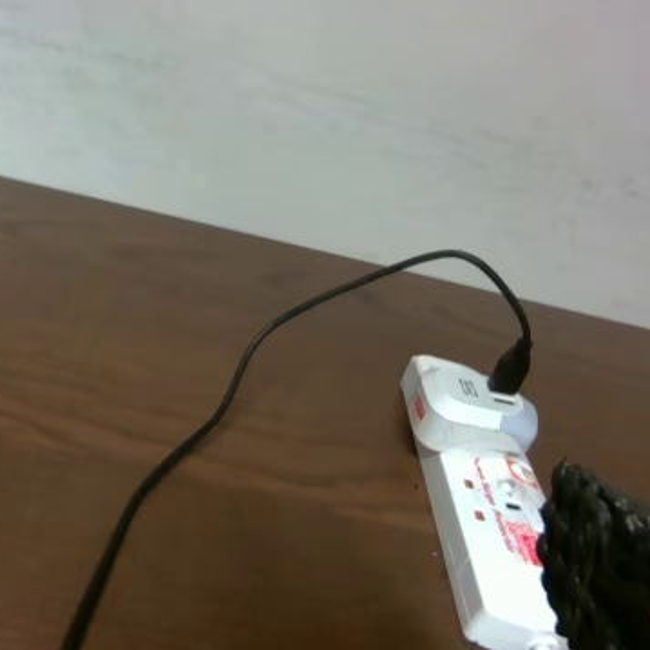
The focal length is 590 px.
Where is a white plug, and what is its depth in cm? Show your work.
Location: (475, 424)
Opposite edges: (435, 517), (539, 491)
Span in pixels = sqrt((539 - 435)^2 + (517 - 491)^2) = 107 px
Real span: about 5.9 cm
Distance from the camera = focal length * real span / span in pixels = 590 * 5.9 / 107 = 32.5 cm
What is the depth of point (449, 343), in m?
0.499
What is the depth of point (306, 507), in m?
0.318
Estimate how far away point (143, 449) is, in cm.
33.2
